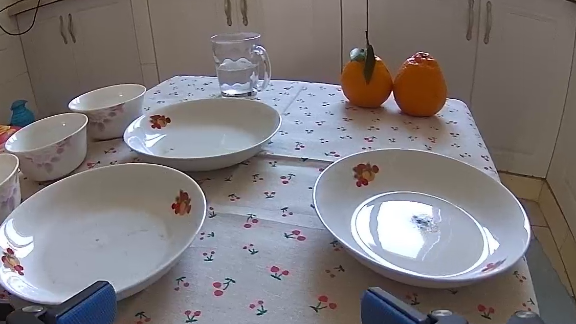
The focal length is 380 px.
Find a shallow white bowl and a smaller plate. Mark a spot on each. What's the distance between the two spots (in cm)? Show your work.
Shallow white bowl: at (49, 147), depth ≈ 37.2 cm
Smaller plate: at (214, 133), depth ≈ 48.6 cm
Difference in the image plane ≈ 17.5 cm
Depth difference = 48.6 − 37.2 = 11.4 cm
Distance = √(difference in the image plane² + depth difference²) = √(17.5² + 11.4²) = 20.9 cm
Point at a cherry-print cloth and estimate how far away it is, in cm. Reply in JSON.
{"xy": [259, 306], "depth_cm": 24.4}
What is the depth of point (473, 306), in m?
0.219
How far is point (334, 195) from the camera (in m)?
0.310
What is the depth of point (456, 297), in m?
0.228
